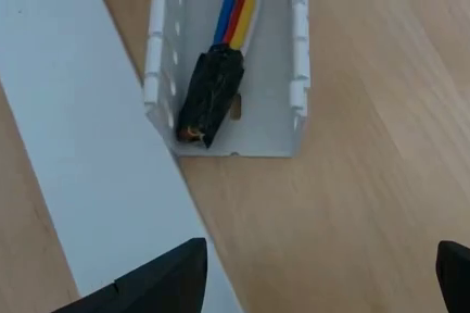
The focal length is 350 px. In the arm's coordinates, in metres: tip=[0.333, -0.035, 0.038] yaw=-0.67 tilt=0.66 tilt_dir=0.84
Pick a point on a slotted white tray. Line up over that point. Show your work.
Slotted white tray: pixel (270, 109)
Going straight down, the gripper lands at: (303, 272)
Offset right in the picture ≈ -0.015 m
Offset up in the picture ≈ 0.079 m
Picture right, in the arm's axes = (cos(yaw), sin(yaw)) = (cos(-0.67), sin(-0.67)) = (0.784, -0.621)
Picture up, in the arm's axes = (-sin(yaw), cos(yaw)) = (0.621, 0.784)
Move = offset right · picture right + offset up · picture up = -0.015 · (0.784, -0.621) + 0.079 · (0.621, 0.784) = (0.037, 0.071) m
Goal = tip + move = (0.333, -0.035) + (0.037, 0.071) = (0.370, 0.036) m
Distance to move = √(0.037² + 0.071²) = 0.080 m
Lined up already (within 0.02 m)? 0.080 ≥ 0.02, so no
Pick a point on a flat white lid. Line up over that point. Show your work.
Flat white lid: pixel (78, 175)
Going straight down, the gripper lands at: (303, 272)
Offset right in the picture ≈ -0.102 m
Offset up in the picture ≈ 0.042 m
Picture right, in the arm's axes = (cos(yaw), sin(yaw)) = (cos(-0.67), sin(-0.67)) = (0.784, -0.621)
Picture up, in the arm's axes = (-sin(yaw), cos(yaw)) = (0.621, 0.784)
Move = offset right · picture right + offset up · picture up = -0.102 · (0.784, -0.621) + 0.042 · (0.621, 0.784) = (-0.054, 0.096) m
Goal = tip + move = (0.333, -0.035) + (-0.054, 0.096) = (0.279, 0.061) m
Distance to move = √((-0.054)² + 0.096²) = 0.110 m
Lined up already (within 0.02 m)? 0.110 ≥ 0.02, so no
